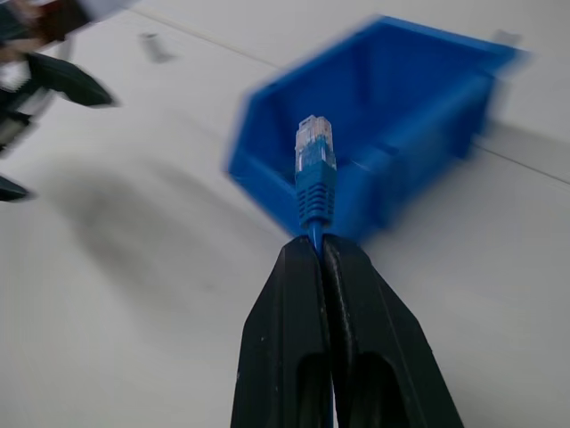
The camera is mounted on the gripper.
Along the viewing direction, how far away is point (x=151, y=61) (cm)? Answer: About 51.5 cm.
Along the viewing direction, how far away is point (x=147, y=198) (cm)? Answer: About 33.9 cm.
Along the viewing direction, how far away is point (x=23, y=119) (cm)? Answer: About 24.3 cm.
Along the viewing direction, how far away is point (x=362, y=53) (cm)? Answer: About 26.8 cm.
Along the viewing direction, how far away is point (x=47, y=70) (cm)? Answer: About 22.8 cm.
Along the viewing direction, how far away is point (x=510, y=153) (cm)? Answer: About 25.6 cm.
